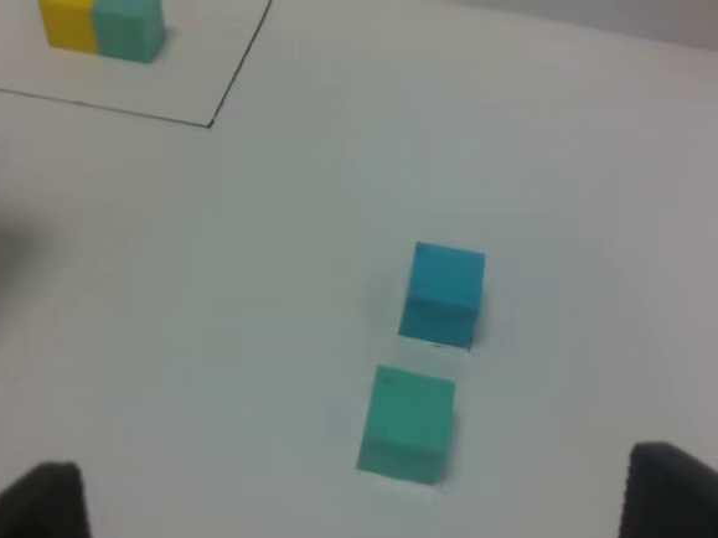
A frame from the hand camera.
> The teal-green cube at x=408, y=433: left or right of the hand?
right
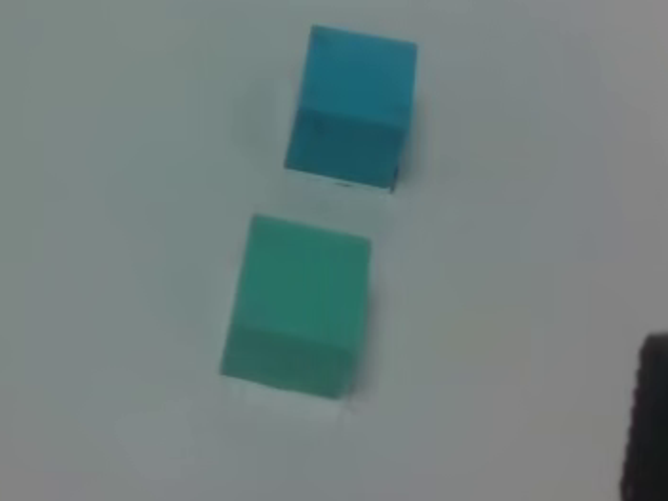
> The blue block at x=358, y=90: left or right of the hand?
right
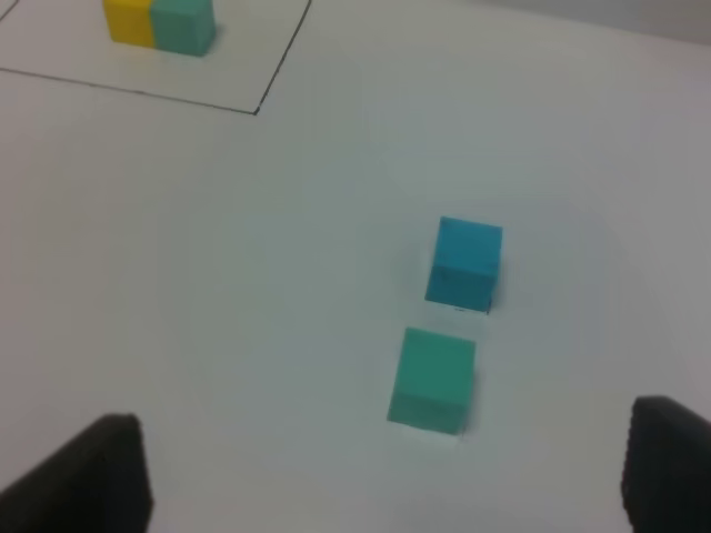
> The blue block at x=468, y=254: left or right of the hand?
right
